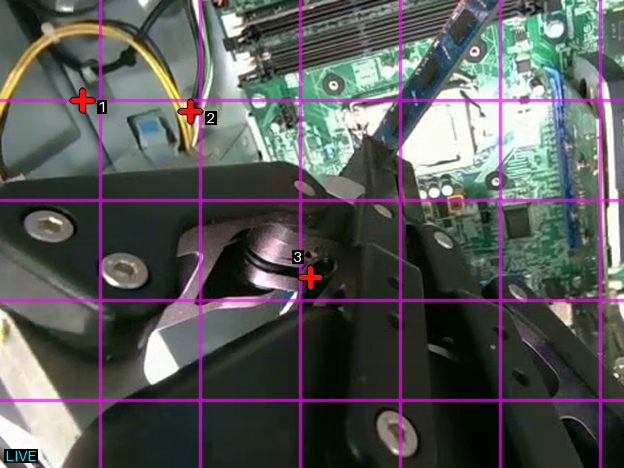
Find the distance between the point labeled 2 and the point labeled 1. approx. 0.082 m
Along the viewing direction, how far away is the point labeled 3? approx. 0.115 m
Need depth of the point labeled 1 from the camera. approx. 0.325 m
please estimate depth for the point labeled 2 approx. 0.291 m
